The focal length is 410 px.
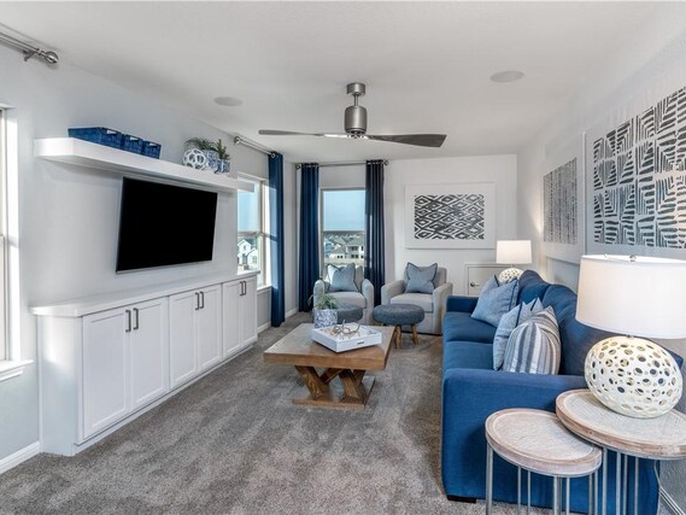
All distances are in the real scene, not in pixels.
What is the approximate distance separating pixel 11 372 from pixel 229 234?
8.20ft

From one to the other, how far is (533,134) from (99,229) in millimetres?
4384

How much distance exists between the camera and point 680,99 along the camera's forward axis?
1682mm

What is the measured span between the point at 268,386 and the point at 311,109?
7.97ft

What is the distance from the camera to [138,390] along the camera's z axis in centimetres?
286

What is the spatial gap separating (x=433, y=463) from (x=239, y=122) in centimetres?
344

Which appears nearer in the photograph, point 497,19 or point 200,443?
point 497,19

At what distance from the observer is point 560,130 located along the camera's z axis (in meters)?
3.62

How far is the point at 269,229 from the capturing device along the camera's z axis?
5602mm

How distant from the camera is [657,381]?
1.42 meters

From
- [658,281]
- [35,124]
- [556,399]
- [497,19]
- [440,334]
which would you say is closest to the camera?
[658,281]

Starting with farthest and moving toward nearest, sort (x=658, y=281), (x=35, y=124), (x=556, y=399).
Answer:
(x=35, y=124)
(x=556, y=399)
(x=658, y=281)

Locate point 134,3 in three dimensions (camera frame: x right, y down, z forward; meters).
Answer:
(-1.02, -1.24, 2.02)

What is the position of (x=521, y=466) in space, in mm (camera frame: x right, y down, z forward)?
(627, 732, 1417)

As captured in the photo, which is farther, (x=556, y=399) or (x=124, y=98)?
(x=124, y=98)

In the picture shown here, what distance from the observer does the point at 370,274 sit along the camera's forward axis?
6.22 meters

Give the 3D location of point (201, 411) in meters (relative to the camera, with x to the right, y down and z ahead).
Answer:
(-1.02, 1.12, 2.98)

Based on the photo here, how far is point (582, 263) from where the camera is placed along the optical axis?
5.26 feet

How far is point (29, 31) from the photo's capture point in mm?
2309

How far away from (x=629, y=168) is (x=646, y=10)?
0.77 m

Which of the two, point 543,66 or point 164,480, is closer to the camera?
point 164,480

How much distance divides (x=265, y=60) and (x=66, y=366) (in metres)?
2.22

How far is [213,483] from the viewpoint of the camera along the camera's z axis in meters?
2.13
